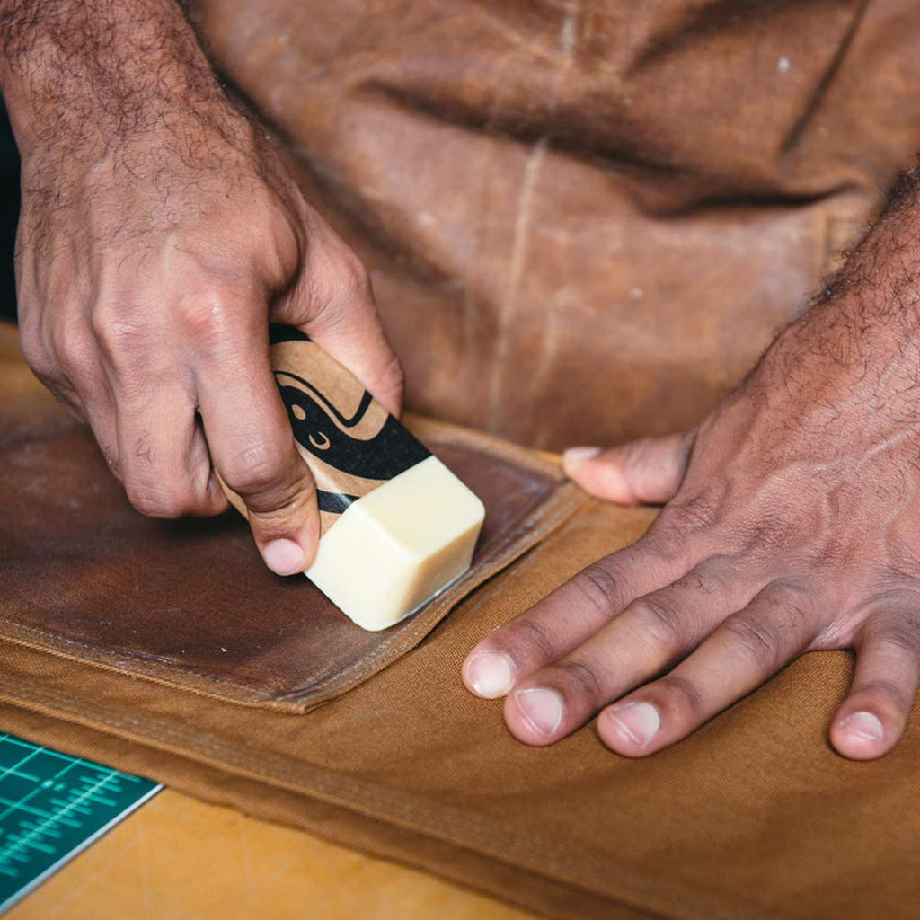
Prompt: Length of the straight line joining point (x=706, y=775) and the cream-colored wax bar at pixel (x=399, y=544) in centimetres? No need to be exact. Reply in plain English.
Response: Around 10 centimetres, point to point.

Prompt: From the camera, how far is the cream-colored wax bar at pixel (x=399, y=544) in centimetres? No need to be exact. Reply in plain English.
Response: I'd say 41 centimetres.

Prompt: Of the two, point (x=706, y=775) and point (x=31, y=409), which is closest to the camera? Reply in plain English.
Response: It looks like point (x=706, y=775) is nearer.

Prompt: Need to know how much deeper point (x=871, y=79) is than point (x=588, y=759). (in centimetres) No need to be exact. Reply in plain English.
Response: Point (x=871, y=79) is 14 centimetres farther back.

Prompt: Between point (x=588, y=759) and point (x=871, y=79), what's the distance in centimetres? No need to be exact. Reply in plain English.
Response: approx 26 centimetres

